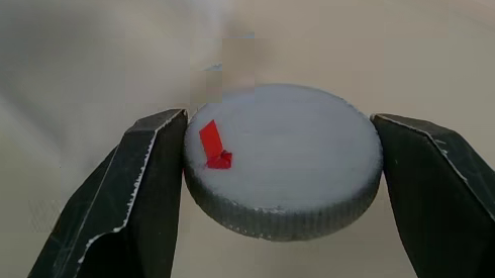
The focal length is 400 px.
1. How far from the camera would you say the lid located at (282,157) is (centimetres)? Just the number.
8.5
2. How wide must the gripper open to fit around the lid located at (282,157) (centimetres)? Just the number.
4.3
